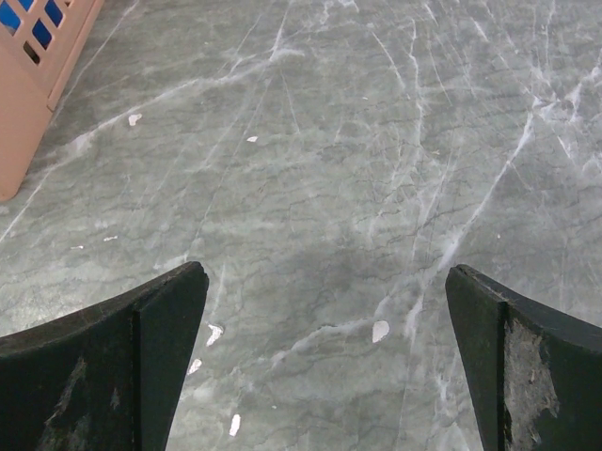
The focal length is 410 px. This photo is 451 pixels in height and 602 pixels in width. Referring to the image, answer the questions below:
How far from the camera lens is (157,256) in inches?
8.55

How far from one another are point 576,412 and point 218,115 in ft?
0.786

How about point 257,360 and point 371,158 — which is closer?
point 257,360

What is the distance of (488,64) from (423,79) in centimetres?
4.8

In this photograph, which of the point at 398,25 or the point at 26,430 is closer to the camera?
the point at 26,430

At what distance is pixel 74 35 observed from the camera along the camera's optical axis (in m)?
0.288

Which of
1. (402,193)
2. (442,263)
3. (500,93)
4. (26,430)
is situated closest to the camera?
(26,430)

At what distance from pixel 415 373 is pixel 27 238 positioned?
0.687 feet

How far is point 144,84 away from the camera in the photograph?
0.903ft

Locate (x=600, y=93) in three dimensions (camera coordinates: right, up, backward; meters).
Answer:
(0.194, 0.086, -0.245)

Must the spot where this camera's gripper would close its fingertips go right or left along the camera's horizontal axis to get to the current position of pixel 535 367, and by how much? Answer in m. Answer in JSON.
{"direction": "right", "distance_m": 0.038}

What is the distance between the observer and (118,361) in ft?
0.317

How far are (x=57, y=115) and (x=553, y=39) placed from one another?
335mm

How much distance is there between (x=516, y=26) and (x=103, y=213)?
0.981 ft

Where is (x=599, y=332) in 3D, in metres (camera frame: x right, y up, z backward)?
(0.061, -0.022, -0.078)

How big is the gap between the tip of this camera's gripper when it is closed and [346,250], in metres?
0.062

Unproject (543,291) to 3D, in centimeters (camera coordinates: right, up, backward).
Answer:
(12.0, -3.3, -19.1)

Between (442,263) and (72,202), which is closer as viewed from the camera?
(442,263)

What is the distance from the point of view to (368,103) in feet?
0.833

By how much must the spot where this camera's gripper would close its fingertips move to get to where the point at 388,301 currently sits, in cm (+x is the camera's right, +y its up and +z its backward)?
(3.4, -1.9, -4.7)

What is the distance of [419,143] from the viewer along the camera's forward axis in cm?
23.7

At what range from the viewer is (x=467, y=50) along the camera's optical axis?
0.887ft

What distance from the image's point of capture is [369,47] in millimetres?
277

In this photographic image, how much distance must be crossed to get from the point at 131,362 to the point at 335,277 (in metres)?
0.117

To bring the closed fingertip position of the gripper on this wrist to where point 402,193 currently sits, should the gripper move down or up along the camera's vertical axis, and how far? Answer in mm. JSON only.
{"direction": "up", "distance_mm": 36}

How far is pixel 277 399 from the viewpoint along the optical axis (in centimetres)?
18.0

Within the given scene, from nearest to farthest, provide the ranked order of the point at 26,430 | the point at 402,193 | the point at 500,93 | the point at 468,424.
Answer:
1. the point at 26,430
2. the point at 468,424
3. the point at 402,193
4. the point at 500,93
